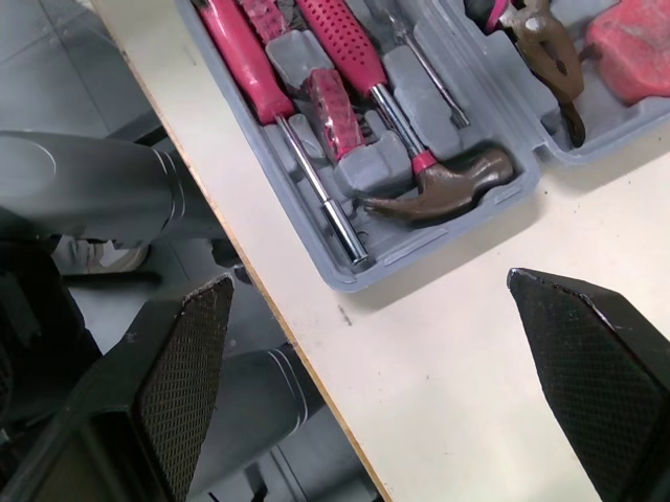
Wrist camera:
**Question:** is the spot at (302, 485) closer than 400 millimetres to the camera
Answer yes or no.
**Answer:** No.

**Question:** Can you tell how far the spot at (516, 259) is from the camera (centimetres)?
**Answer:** I'd say 20.3 centimetres.

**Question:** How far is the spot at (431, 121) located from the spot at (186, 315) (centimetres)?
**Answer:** Around 17.2 centimetres.

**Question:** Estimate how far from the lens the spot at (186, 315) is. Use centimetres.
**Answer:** It's roughly 7.5 centimetres from the lens.

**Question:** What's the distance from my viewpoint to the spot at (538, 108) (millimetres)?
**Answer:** 205 millimetres, roughly.

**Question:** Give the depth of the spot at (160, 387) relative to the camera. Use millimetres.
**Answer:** The camera is 63 millimetres from the spot at (160, 387).

